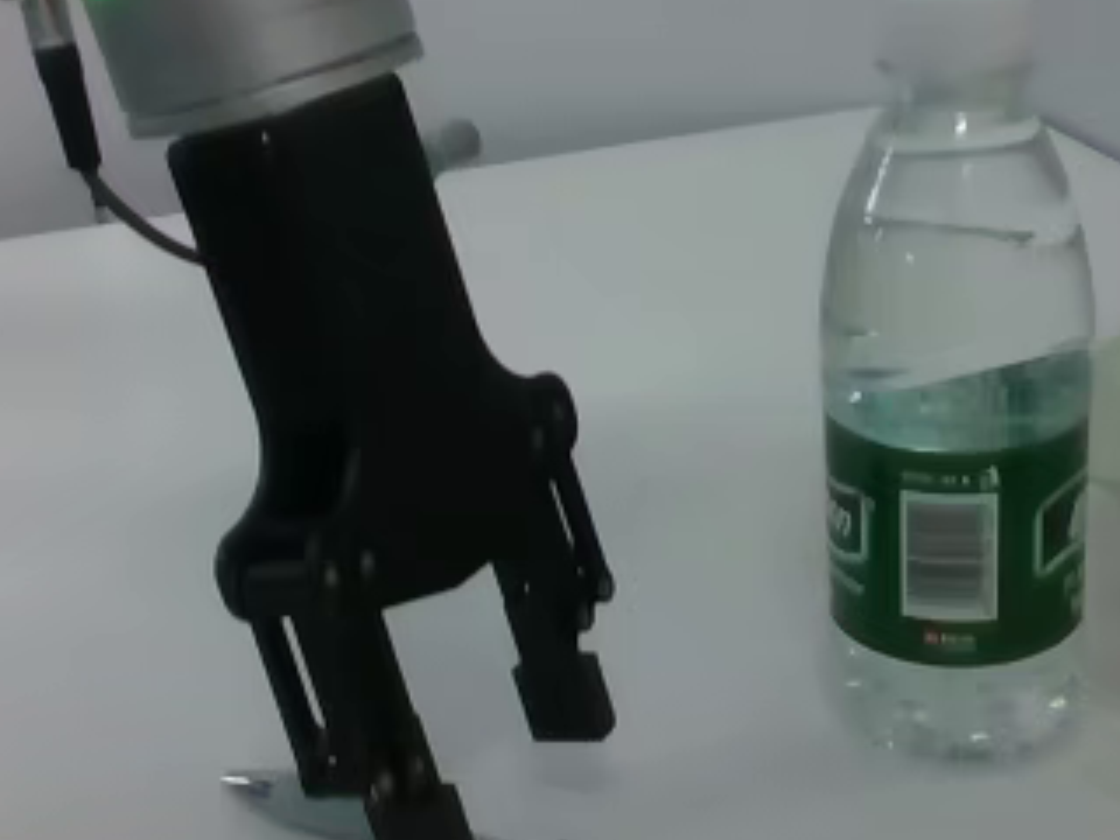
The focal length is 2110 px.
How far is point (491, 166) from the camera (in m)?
0.959
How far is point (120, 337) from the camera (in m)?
0.772
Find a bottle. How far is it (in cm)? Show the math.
Position in the image: (957, 302)
Edges: (824, 360), (1090, 360)
Apparent size = 1090 - 824 = 266 px
Real size ≈ 5.7 cm
Depth = focal length · real size / apparent size = 2110 · 5.7 / 266 = 45.2 cm
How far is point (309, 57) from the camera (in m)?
0.371
